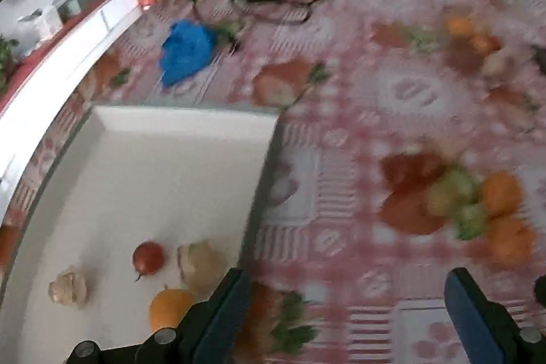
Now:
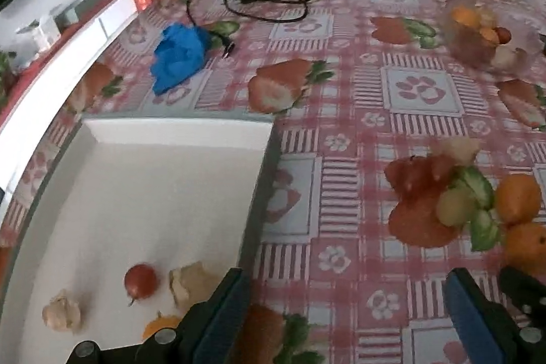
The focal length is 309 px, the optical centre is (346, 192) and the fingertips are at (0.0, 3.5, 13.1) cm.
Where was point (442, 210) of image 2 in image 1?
[430, 202]
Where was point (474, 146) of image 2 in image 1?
[462, 146]
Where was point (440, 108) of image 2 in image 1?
[432, 109]
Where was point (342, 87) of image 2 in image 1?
[341, 87]
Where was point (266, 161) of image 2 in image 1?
[270, 152]
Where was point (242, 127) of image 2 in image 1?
[248, 120]
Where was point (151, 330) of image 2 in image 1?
[155, 315]
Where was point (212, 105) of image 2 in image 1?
[218, 99]
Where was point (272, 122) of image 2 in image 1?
[277, 116]
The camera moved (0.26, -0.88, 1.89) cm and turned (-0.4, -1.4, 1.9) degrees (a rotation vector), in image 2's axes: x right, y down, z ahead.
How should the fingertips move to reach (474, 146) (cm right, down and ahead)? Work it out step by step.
Match in image 1: (462, 146)
Lens distortion: small
Without the rotation = (462, 146) rotated by (0.4, 1.4, -1.9) degrees = (469, 139)
Disparity in y = 139 - 146 = -7 px, too small to triangulate
Depth by eye ~ 21.3 cm
Right of the camera ~ 9.5 cm
Down from the camera ~ -3.4 cm
Offset = (right, down, depth) - fingertips = (9.5, -3.4, 21.3) - (0.0, 3.5, 13.1) = (9.5, -6.9, 8.2) cm
Between the fingers? no
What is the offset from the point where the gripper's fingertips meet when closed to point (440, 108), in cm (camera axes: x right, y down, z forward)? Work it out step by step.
Match in image 1: (432, 109)
Lens distortion: small
Without the rotation = (432, 109) rotated by (0.4, 1.4, -1.9) degrees = (437, 103)
Disparity in y = 103 - 108 = -5 px, too small to triangulate
Depth by eye ~ 26.6 cm
Right of the camera ~ 8.6 cm
Down from the camera ~ -7.7 cm
Offset = (right, down, depth) - fingertips = (8.6, -7.7, 26.6) - (0.0, 3.5, 13.1) = (8.6, -11.2, 13.5) cm
Between the fingers? no
